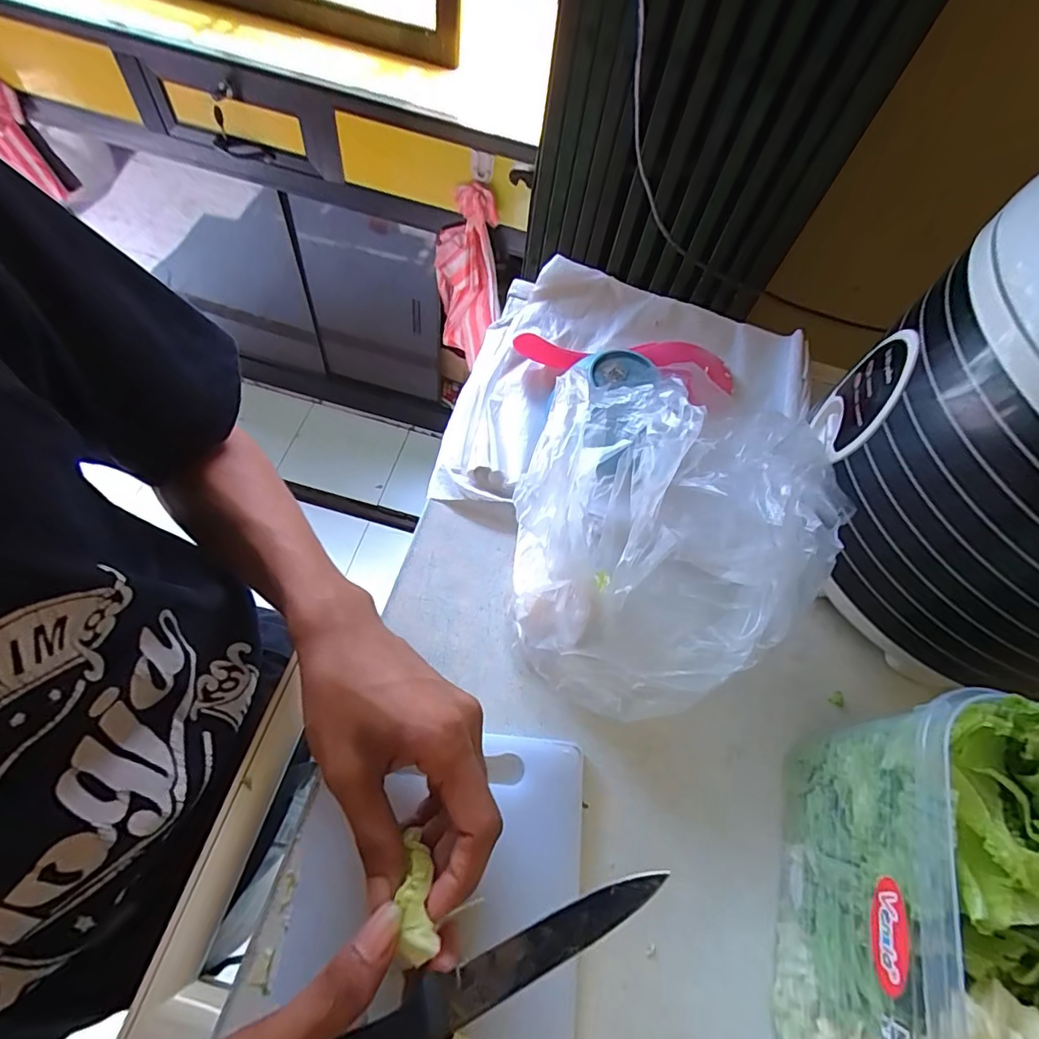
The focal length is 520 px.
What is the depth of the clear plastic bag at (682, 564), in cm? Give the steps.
Opposite edges: (671, 377), (671, 714)
Physical span ~ 20.6 cm
Apparent span = 714 - 377 = 337 px
Depth = focal length * physical span / apparent span = 520 * 20.6 / 337 = 31.8 cm
